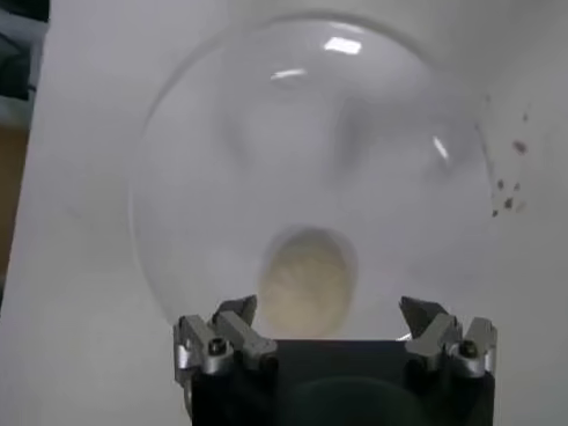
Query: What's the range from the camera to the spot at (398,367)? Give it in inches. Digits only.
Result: 5.7
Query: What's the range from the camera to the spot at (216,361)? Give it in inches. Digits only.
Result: 5.6
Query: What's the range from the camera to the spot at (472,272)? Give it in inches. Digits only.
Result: 13.2
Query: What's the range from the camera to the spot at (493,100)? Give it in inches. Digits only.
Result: 13.6
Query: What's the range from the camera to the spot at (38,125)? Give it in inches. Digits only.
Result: 13.4
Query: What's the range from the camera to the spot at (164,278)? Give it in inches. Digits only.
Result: 13.4
